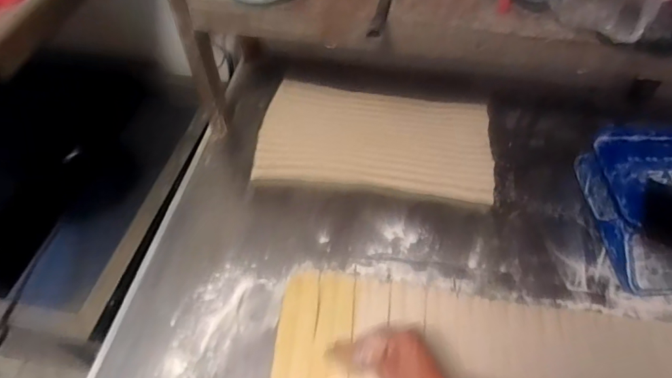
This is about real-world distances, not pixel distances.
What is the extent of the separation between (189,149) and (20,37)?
1.293ft

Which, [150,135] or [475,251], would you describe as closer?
[475,251]

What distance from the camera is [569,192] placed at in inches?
35.65

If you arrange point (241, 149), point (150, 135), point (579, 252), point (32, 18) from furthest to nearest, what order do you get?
point (150, 135), point (241, 149), point (579, 252), point (32, 18)

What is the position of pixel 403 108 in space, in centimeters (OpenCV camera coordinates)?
(16.2, -19.3, 104.5)

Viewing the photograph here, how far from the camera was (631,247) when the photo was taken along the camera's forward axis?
76.9 cm

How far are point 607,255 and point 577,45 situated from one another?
0.41 meters

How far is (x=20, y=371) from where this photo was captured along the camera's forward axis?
58.72 inches

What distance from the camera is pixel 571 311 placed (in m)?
0.77

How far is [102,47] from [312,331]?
0.90 metres

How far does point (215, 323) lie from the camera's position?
769 mm

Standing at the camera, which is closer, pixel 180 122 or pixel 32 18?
pixel 32 18

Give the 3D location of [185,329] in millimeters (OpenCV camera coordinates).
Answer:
(-248, 233, 761)

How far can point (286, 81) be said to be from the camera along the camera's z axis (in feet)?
3.53

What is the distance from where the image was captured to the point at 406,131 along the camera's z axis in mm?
997

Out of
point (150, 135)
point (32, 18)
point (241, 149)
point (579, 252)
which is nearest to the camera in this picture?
point (32, 18)

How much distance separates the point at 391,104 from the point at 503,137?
0.28m

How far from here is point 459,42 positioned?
0.71 metres

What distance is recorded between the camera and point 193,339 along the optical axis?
0.75 m

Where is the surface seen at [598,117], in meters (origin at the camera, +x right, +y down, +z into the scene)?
(0.662, -0.178, 1.065)

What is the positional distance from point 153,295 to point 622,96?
4.043 ft

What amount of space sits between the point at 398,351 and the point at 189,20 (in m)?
0.65

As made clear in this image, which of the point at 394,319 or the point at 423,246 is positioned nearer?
the point at 394,319
